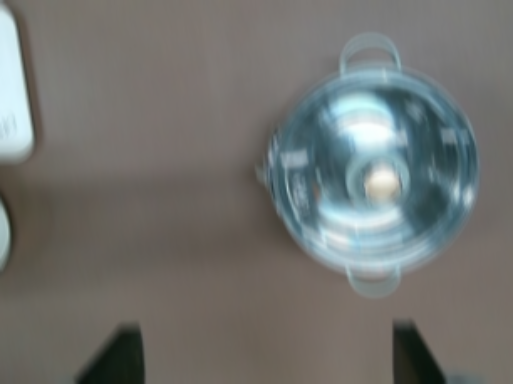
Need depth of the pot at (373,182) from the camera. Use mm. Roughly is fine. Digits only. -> 454
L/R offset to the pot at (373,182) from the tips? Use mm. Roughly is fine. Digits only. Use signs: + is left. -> -95
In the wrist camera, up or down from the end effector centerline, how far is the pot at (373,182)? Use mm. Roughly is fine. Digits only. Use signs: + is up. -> 21
